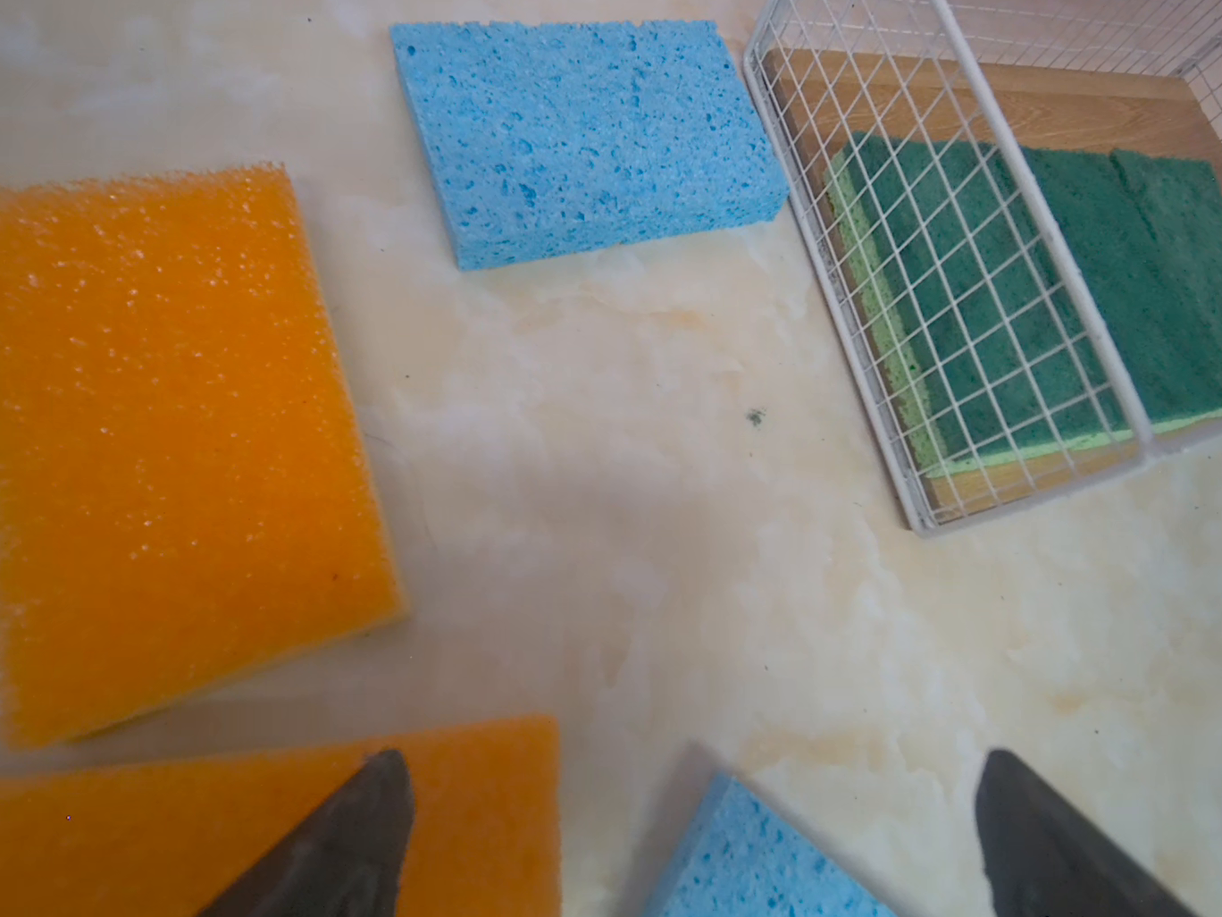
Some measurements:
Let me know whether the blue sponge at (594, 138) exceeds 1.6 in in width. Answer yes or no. Yes.
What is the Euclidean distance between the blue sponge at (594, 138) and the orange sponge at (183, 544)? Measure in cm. Between the blue sponge at (594, 138) and the orange sponge at (183, 544), the distance is 15.4 cm.
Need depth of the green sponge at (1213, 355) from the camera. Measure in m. The green sponge at (1213, 355) is at a depth of 0.241 m.
